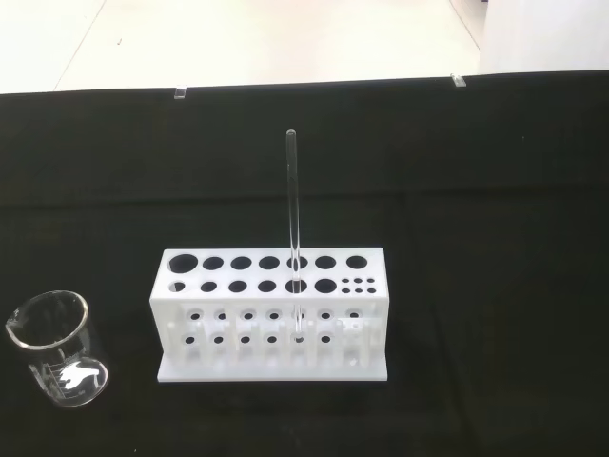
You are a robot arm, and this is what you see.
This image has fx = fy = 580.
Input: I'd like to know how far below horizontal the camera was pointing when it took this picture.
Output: 41°.
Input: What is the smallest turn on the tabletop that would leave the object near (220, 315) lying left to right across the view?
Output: 1°.
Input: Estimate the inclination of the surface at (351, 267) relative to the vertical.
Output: 89°.
